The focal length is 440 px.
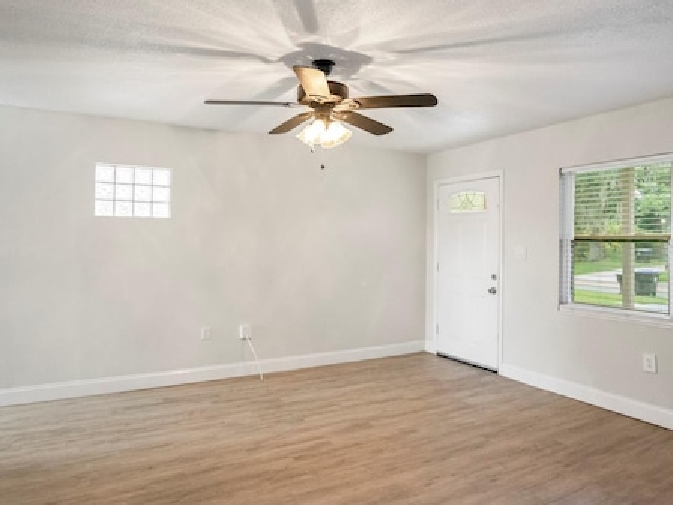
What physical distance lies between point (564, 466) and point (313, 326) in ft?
9.43

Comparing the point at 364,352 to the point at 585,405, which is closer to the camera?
the point at 585,405

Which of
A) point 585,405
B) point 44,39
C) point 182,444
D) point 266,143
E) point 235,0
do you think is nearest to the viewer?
point 235,0

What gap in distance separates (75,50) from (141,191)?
72.9 inches

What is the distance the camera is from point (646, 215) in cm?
356

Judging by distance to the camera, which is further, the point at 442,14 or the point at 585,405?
the point at 585,405

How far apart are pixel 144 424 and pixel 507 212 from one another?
3942mm

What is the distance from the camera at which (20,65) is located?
9.34 feet

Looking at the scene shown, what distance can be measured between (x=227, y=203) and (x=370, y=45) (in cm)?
261

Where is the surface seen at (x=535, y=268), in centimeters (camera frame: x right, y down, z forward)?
(201, 15, 439)

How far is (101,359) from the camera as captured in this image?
4.16 m

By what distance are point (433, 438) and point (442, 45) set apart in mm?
2655

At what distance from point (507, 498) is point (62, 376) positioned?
3.75 m

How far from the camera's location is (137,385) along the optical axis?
4265mm

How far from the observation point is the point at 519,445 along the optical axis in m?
3.11

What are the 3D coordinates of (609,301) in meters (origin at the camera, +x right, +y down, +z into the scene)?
(2.42, 0.43, 3.85)

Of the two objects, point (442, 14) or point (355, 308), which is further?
point (355, 308)

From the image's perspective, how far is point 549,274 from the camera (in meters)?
4.26

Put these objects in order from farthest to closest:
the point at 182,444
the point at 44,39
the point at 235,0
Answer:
the point at 182,444 → the point at 44,39 → the point at 235,0

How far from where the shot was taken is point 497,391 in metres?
4.23

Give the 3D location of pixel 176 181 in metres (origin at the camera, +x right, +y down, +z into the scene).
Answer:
(-1.60, -0.73, 4.40)

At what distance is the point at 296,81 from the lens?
3089 millimetres

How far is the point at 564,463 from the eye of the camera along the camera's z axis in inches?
112
